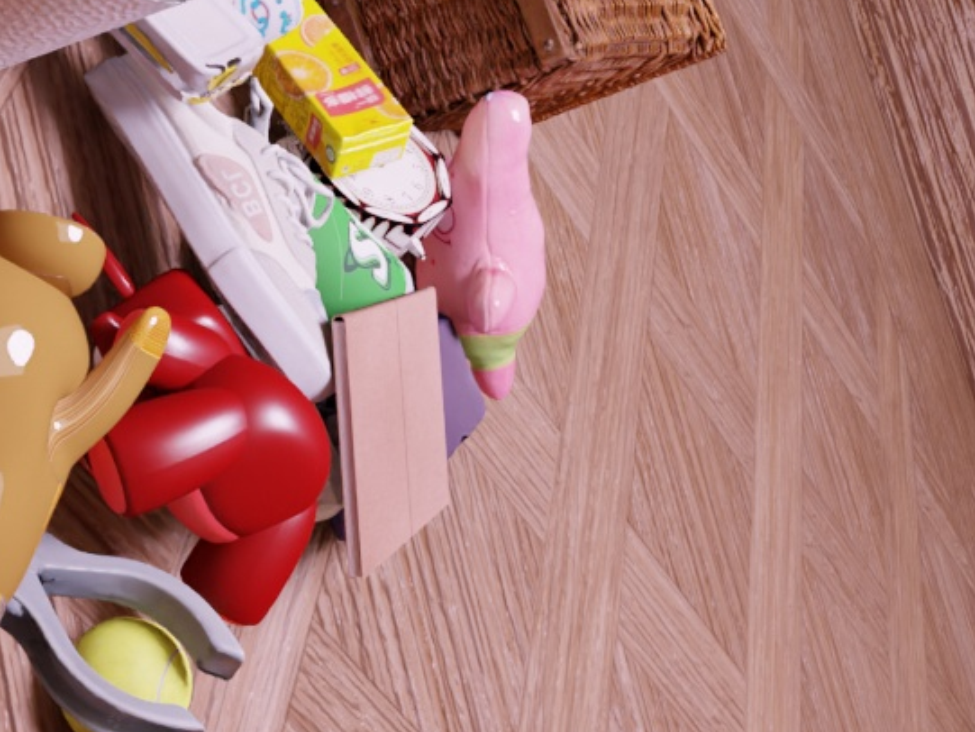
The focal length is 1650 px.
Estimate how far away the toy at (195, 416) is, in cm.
86.9
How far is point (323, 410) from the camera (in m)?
0.988
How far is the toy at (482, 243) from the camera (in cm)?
120.4
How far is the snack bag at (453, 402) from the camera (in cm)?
110.4
